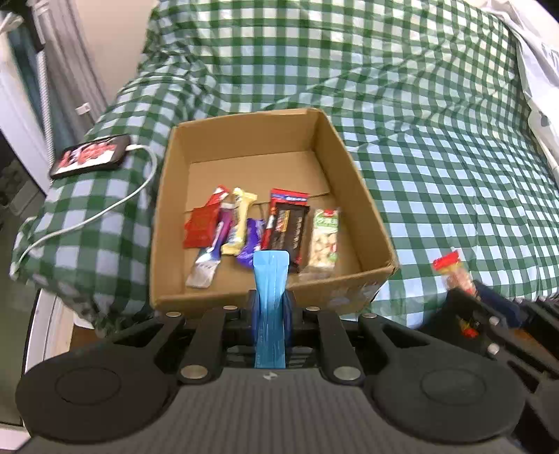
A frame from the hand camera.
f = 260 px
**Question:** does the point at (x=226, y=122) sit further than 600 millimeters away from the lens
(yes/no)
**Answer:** no

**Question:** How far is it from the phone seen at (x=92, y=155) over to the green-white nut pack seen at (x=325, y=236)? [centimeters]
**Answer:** 39.2 centimeters

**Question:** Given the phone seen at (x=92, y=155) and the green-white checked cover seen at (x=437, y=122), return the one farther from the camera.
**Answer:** the green-white checked cover

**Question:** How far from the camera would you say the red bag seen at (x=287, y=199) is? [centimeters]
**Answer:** 44.4 centimeters

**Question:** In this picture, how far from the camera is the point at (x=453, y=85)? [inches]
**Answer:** 22.2 inches

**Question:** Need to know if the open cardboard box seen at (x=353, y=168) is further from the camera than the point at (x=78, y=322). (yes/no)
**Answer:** no

